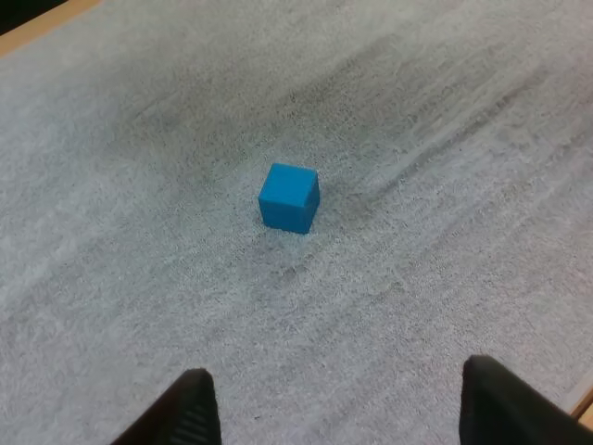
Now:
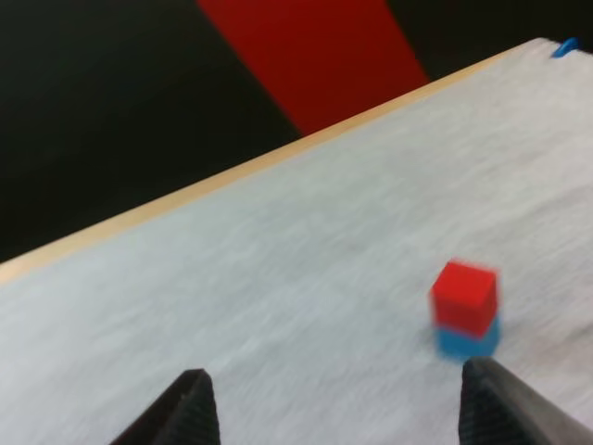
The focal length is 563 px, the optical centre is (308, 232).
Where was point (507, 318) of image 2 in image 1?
[325, 179]
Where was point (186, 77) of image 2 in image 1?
out of view
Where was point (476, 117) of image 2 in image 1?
out of view
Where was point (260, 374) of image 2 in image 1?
[85, 272]
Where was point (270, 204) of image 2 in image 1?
[62, 76]
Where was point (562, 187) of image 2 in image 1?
[369, 37]
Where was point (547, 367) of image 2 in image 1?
[363, 221]
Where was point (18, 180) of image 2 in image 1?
out of view
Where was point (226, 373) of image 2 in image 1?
[46, 277]
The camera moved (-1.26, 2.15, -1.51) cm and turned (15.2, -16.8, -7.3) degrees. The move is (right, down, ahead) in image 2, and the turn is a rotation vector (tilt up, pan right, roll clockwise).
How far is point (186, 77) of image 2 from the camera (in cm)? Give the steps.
Same point in image 1: out of view, so can't triangulate
Estimated depth ~ 96.2 cm
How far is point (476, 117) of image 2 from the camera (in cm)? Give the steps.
Same point in image 1: out of view, so can't triangulate
Estimated depth ~ 75.8 cm
